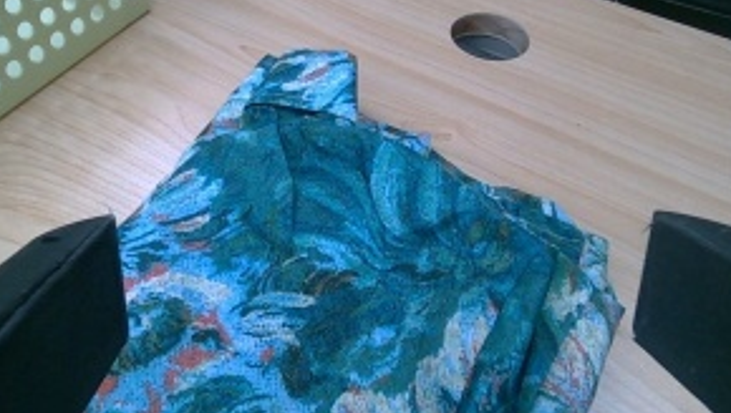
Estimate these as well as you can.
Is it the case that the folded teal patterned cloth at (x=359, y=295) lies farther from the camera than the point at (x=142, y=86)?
Nope.
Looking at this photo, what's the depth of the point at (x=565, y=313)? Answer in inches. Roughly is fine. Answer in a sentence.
The distance between the lens and the point at (x=565, y=313) is 8 inches.
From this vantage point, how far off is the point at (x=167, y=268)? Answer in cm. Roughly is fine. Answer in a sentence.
The point at (x=167, y=268) sits 21 centimeters from the camera.
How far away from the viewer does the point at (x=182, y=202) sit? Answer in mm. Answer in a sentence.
From the lens, the point at (x=182, y=202) is about 229 millimeters away.
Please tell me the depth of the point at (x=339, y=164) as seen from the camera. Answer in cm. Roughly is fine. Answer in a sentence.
From the lens, the point at (x=339, y=164) is about 24 centimeters away.
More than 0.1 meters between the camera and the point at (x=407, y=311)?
Yep.
